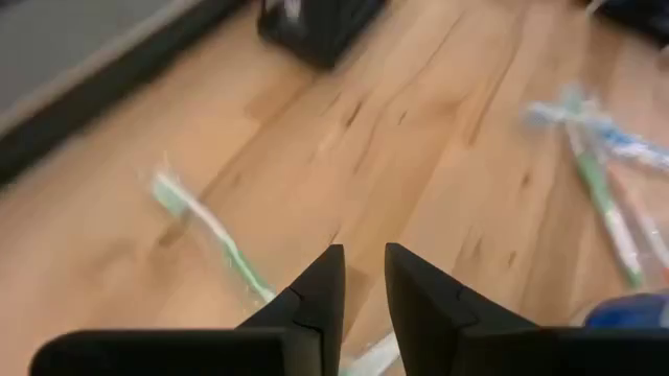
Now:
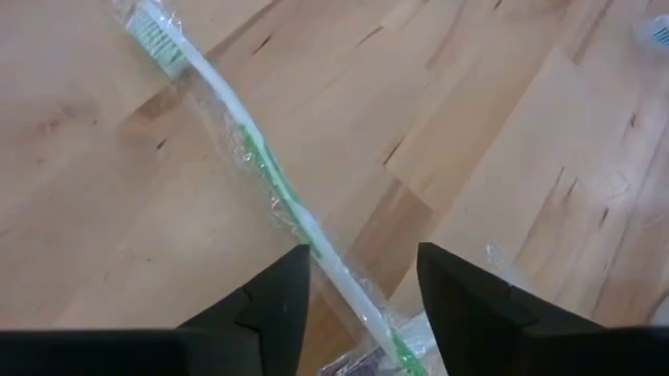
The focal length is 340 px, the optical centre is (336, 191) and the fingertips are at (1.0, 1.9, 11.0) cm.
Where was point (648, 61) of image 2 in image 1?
[530, 135]
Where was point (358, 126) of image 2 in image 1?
[305, 226]
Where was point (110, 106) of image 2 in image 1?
[139, 242]
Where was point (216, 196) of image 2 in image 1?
[209, 291]
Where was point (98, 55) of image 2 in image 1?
[131, 211]
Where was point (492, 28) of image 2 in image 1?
[400, 134]
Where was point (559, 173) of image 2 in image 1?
[468, 232]
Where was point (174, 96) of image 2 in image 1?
[179, 229]
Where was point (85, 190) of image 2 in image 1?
[126, 300]
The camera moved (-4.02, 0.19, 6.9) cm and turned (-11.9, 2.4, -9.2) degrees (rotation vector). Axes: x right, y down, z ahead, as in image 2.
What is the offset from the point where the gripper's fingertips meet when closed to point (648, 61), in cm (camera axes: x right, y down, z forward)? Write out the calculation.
Same point in image 1: (530, 135)
Lens distortion: small
Without the rotation = (530, 135) rotated by (11.9, -2.4, 9.2) degrees = (532, 94)
Parallax in x = 532 - 648 = -116 px
Pixels from centre = 532 - 336 = 196 px
Depth = (focal length · move right - pixels from centre · move ahead) / parallax = (340 · (-4.02) - 196 · 6.9) / (-116) = (-1366.8 - 1352.4) / (-116) = -2719.2 / (-116) = 23.4 cm
Right of the camera ≈ 21.8 cm
Down from the camera ≈ -9.1 cm
Offset = (right, down, depth) - fingertips = (21.8, -9.1, 23.4) - (1.0, 1.9, 11.0) = (20.8, -11.0, 12.4) cm
If I closed now, would that point be between the fingertips? no
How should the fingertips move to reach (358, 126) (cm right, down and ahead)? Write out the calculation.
Same point in image 1: (305, 226)
Lens distortion: small
Without the rotation = (305, 226) rotated by (11.9, -2.4, 9.2) degrees = (291, 149)
Parallax in x = 291 - 358 = -67 px
Pixels from centre = 291 - 336 = -45 px
Depth = (focal length · move right - pixels from centre · move ahead) / parallax = (340 · (-4.02) - (-45) · 6.9) / (-67) = (-1366.8 - (-310.5)) / (-67) = -1056.3 / (-67) = 15.8 cm
Right of the camera = (x - centre x) · depth / focal length = (358 - 336) · 15.8 / 340 = 1.0 cm
Down from the camera = (y - centre y) · depth / focal length = (126 - 191) · 15.8 / 340 = -3.0 cm
Offset = (right, down, depth) - fingertips = (1.0, -3.0, 15.8) - (1.0, 1.9, 11.0) = (0.0, -4.9, 4.8) cm
If I closed now, would that point be between the fingertips? no
